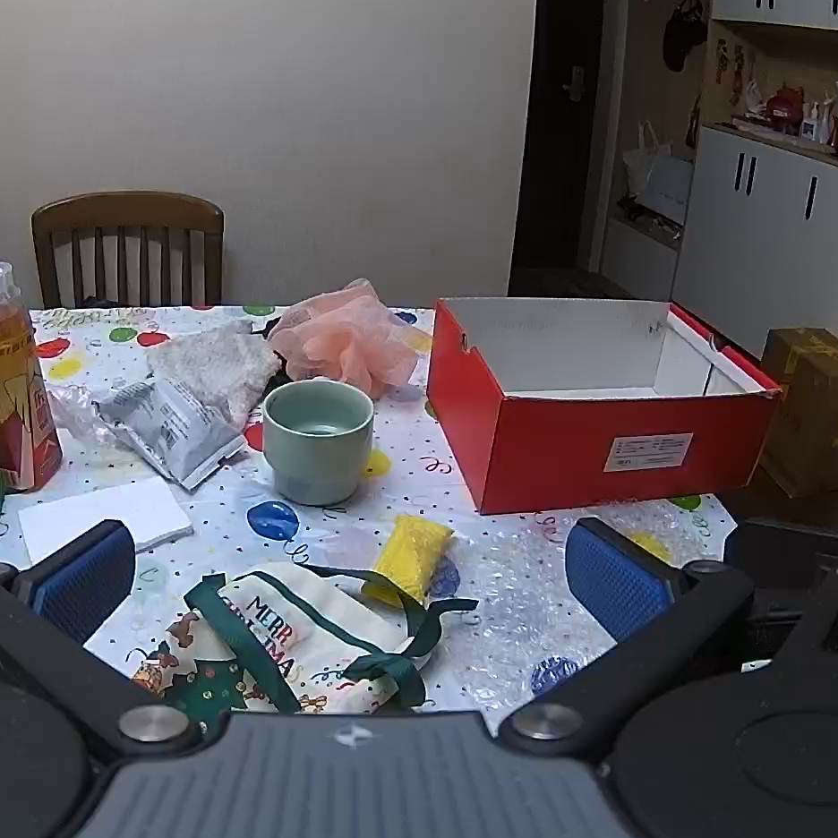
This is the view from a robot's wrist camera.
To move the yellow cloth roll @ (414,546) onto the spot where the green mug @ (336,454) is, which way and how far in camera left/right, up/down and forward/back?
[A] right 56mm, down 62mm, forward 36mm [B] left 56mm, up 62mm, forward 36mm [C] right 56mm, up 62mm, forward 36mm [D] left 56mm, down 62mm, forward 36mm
[B]
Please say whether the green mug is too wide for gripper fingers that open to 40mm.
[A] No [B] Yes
[B]
